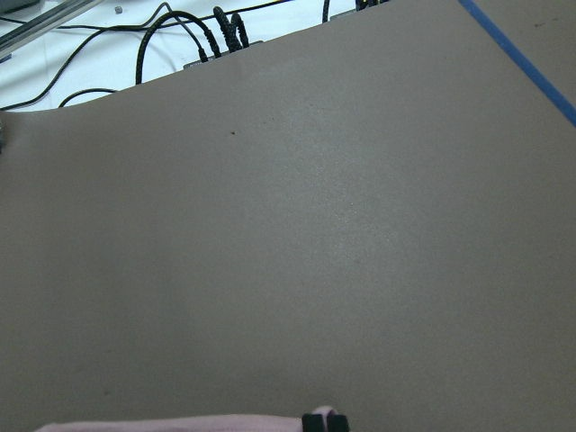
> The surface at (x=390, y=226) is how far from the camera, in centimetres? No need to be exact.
25 centimetres
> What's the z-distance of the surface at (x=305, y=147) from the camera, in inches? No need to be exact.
11 inches
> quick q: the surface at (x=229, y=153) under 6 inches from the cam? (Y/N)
N
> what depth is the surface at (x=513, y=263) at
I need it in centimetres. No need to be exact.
23 centimetres
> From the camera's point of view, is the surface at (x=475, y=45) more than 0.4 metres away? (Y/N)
N
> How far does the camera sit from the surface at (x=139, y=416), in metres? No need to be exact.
0.21 metres
